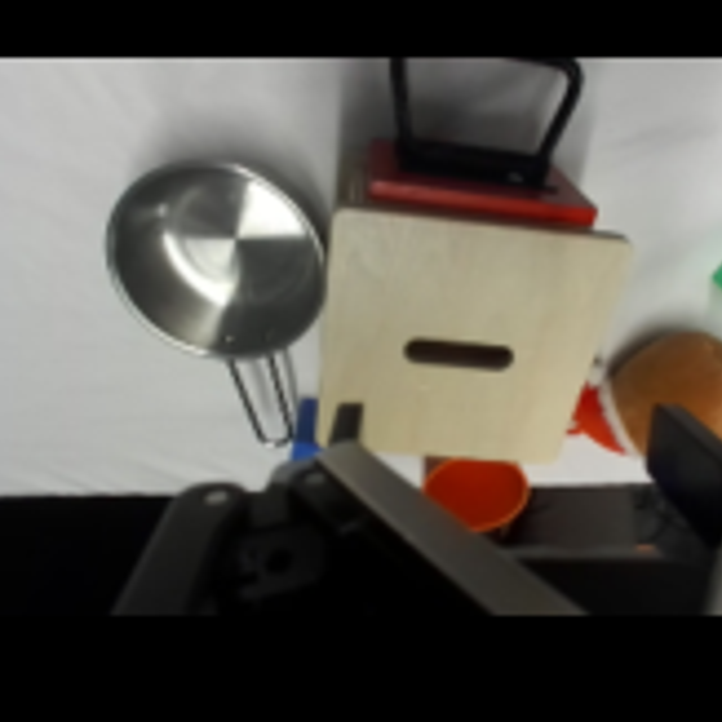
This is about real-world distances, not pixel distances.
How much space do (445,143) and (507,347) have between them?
12.1 centimetres

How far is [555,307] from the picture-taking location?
0.279 m

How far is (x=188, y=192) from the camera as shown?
0.352 meters

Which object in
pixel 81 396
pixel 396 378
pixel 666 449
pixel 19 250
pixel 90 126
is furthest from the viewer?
pixel 81 396

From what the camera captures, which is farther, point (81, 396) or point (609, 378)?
point (81, 396)

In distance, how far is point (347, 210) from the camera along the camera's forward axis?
0.251 m

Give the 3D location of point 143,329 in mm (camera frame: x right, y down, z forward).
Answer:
(-166, -24, 426)

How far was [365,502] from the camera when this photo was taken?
0.308ft

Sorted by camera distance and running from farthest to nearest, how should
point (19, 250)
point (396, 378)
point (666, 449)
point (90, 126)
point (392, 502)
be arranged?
point (19, 250)
point (90, 126)
point (396, 378)
point (666, 449)
point (392, 502)

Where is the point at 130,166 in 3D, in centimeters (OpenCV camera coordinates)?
(-14.9, -12.7, 35.6)

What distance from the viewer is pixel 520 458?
1.113 feet

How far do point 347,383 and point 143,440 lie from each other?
0.261 metres

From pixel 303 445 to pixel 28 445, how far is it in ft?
0.813

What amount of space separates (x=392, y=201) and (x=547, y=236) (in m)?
0.079

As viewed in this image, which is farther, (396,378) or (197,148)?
(197,148)

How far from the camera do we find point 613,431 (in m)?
0.408

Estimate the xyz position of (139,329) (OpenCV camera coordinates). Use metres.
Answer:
(-0.169, -0.024, 0.426)

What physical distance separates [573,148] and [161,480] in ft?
1.458

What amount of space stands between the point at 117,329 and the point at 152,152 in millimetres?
143

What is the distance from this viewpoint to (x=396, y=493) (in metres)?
0.095

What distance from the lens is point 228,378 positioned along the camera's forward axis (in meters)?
0.450

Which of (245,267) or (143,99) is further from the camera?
(245,267)

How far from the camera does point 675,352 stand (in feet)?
1.245
